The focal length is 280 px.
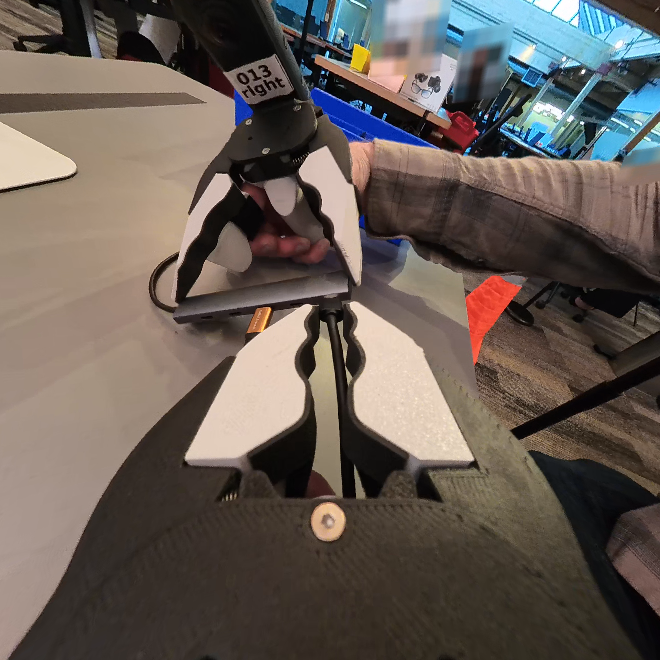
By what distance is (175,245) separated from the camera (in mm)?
255

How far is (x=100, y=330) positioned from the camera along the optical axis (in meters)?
0.179

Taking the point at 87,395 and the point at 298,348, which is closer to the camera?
the point at 298,348

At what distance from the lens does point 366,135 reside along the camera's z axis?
1.632 ft

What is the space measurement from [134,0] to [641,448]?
375.1cm

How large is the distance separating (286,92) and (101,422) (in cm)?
24.5

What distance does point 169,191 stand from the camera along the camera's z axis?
0.310 metres

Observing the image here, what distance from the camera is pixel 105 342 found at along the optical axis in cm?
17.6

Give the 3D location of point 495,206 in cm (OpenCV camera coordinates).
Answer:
(15.8, -11.8, 26.4)

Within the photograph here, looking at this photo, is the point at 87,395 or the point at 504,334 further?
the point at 504,334

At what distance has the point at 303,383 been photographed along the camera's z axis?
8.2 cm

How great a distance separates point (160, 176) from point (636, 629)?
57.4 centimetres

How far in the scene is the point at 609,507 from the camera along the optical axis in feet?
0.819

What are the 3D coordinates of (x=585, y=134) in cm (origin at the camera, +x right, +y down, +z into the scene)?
(320.6, -244.4, 346.9)

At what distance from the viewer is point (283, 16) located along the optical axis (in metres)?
4.974

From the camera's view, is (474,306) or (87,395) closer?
(87,395)

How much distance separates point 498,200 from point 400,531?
0.993 feet
